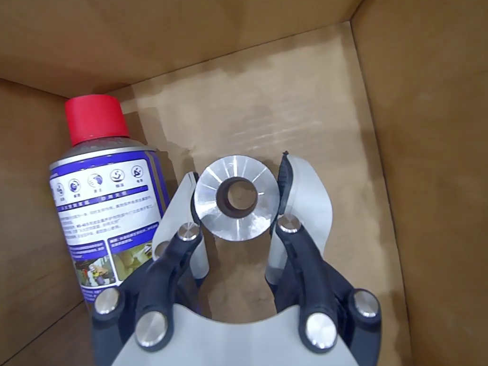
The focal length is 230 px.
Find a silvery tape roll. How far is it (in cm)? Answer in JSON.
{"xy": [231, 223], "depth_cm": 10.9}
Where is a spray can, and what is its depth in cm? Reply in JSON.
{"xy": [108, 185], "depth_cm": 11.7}
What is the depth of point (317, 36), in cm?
15.6
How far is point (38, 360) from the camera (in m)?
0.102
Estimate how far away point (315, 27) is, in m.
0.151
